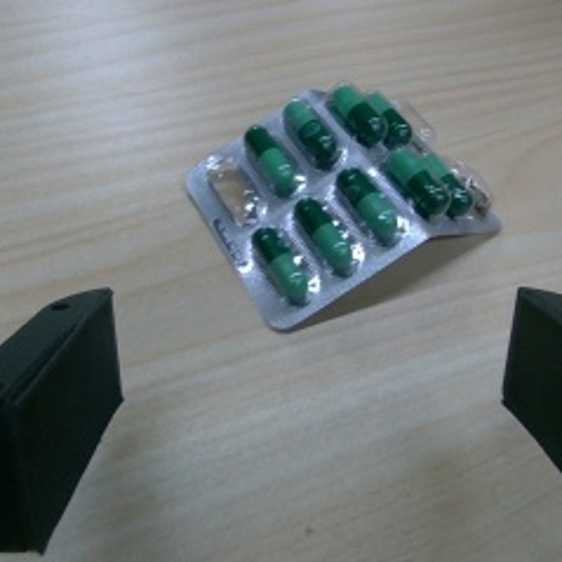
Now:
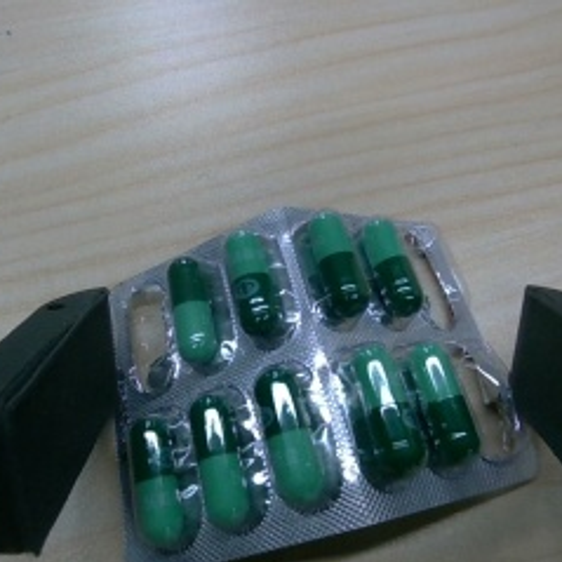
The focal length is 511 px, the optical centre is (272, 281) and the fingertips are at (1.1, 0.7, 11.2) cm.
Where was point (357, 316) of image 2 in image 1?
[378, 144]
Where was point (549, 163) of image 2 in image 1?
[468, 74]
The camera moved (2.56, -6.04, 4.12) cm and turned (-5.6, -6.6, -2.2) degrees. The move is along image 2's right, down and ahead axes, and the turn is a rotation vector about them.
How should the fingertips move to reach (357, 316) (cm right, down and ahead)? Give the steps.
Match in image 1: (378, 144)
Lens distortion: small
Corrected for the turn = (378, 144) rotated by (5.6, 6.6, 2.2) degrees = (452, 89)
Disparity in y = 89 - 316 = -227 px
Pixels from centre = 89 - 281 = -192 px
Depth = (focal length × move down - pixels from centre × move ahead) / disparity = (511 × (-6.04) - (-192) × 4.12) / (-227) = (-3086.44 - (-791.04)) / (-227) = -2295.4 / (-227) = 10.1 cm
Right of the camera = (x - centre x) × depth / focal length = (357 - 272) × 10.1 / 511 = 1.7 cm
Down from the camera = (y - centre y) × depth / focal length = (316 - 281) × 10.1 / 511 = 0.7 cm
From the fingertips = (right, down, depth) - fingertips = (1.7, 0.7, 10.1) - (1.1, 0.7, 11.2) = (0.6, 0.0, -1.1) cm
Is that point where the fingertips would close? yes
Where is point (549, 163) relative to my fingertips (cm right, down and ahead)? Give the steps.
Match in image 1: (468, 74)
Lens distortion: small
Corrected for the turn = (468, 74) rotated by (5.6, 6.6, 2.2) degrees = (560, 9)
Disparity in y = 9 - 163 = -154 px
Pixels from centre = 9 - 281 = -272 px
Depth = (focal length × move down - pixels from centre × move ahead) / disparity = (511 × (-6.04) - (-272) × 4.12) / (-154) = (-3086.44 - (-1120.64)) / (-154) = -1965.8 / (-154) = 12.8 cm
Right of the camera = (x - centre x) × depth / focal length = (549 - 272) × 12.8 / 511 = 6.9 cm
Down from the camera = (y - centre y) × depth / focal length = (163 - 281) × 12.8 / 511 = -3.0 cm
From the fingertips = (right, down, depth) - fingertips = (6.9, -3.0, 12.8) - (1.1, 0.7, 11.2) = (5.8, -3.7, 1.6) cm
Is that point where the fingertips would close? no
